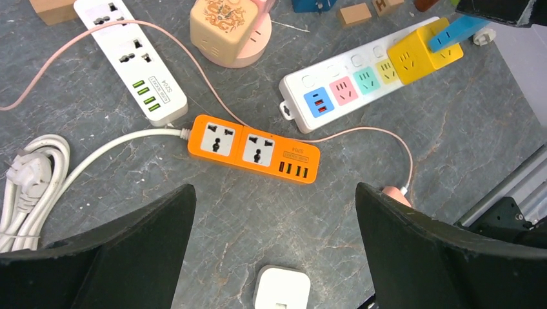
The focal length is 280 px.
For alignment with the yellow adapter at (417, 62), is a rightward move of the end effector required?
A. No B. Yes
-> B
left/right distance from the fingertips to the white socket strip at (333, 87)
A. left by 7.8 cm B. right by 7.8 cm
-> B
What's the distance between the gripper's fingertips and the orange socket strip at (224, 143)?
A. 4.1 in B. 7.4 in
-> B
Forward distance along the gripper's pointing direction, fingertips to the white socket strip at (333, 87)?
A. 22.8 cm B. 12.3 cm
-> A
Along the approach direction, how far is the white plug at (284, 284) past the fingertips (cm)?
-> 1.1 cm
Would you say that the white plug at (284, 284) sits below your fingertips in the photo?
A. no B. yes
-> B
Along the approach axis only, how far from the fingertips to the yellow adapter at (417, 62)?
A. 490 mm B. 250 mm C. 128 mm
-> B
